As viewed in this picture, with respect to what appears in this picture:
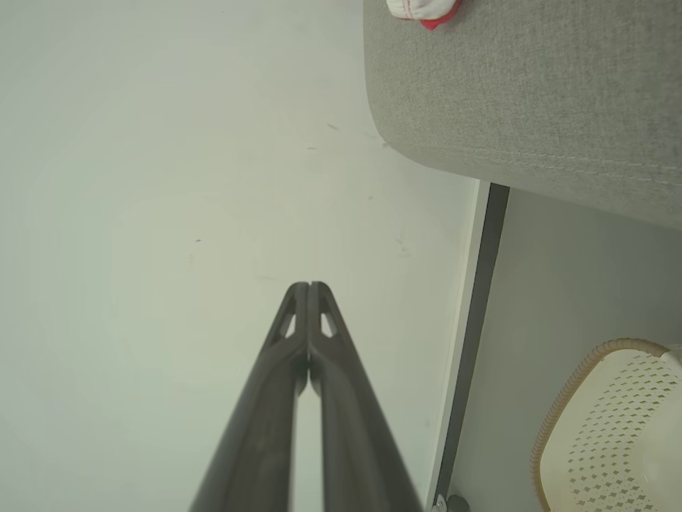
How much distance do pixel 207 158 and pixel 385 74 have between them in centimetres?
35.1

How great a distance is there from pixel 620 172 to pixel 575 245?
474mm

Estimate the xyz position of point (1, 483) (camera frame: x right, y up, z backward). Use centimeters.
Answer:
(-83.7, -56.0, -71.9)

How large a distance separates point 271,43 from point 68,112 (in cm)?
33.1

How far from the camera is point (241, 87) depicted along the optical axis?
55.3 centimetres

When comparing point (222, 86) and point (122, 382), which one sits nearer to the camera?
point (222, 86)

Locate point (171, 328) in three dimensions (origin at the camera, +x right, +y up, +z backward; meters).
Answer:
(-0.346, -0.146, -0.671)

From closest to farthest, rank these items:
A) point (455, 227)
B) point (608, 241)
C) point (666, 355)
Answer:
point (666, 355) < point (608, 241) < point (455, 227)

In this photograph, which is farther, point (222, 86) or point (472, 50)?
point (222, 86)

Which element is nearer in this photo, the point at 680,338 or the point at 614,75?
the point at 614,75

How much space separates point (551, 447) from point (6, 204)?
35.89 inches

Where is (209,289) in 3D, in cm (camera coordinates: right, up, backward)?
(-25.9, -6.4, -65.9)

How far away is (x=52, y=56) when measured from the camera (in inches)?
19.07

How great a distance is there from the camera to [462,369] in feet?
2.739

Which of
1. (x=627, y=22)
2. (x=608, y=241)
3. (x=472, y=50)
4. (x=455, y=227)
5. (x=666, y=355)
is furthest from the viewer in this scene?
(x=455, y=227)

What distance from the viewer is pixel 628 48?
130 mm

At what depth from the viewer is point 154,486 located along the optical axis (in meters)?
0.811

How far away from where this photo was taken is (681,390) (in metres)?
0.401

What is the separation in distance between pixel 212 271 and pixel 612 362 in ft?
2.007

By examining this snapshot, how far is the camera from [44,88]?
1.624 ft

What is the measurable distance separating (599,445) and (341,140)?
1.949 ft

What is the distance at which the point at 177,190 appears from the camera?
585mm

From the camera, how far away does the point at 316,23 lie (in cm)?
54.3
